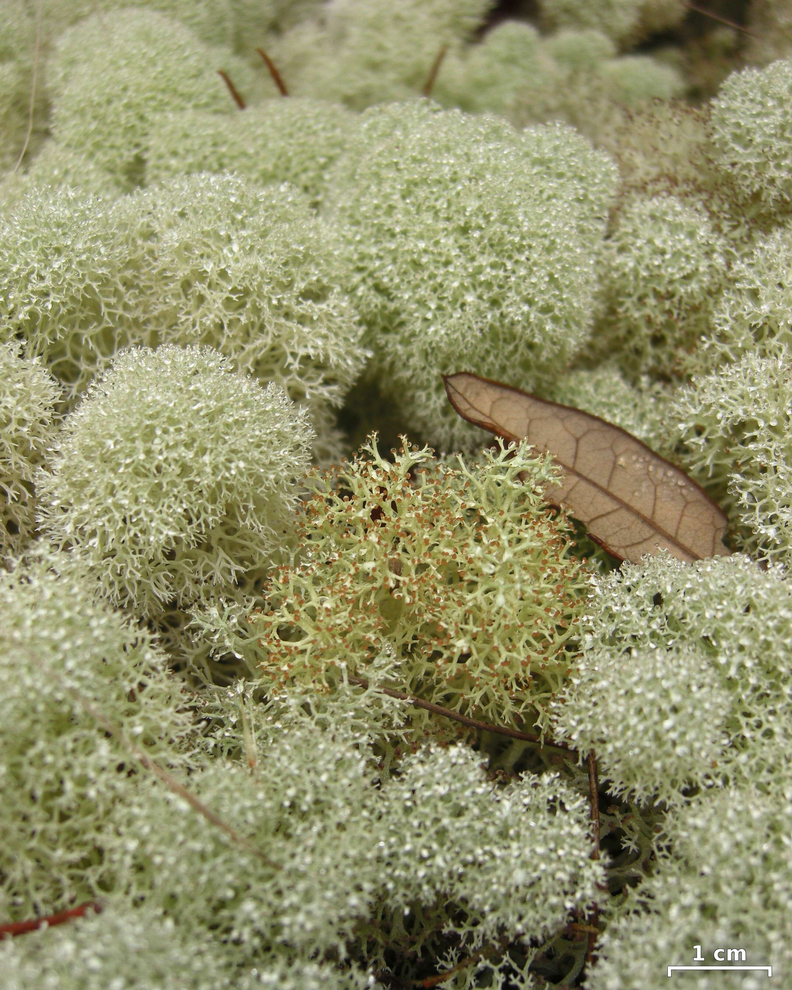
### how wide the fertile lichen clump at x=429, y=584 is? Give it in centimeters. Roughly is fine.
approx. 3 cm

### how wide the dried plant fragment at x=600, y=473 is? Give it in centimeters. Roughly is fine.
approx. 1 cm

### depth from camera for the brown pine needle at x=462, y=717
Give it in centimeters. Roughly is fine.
approx. 10 cm

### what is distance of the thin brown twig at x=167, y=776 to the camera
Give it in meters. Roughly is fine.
approx. 0.09 m

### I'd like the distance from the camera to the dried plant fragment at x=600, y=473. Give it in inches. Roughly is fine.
approx. 4 in

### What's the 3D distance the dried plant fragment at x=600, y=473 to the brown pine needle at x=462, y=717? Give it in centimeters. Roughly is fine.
approx. 3 cm

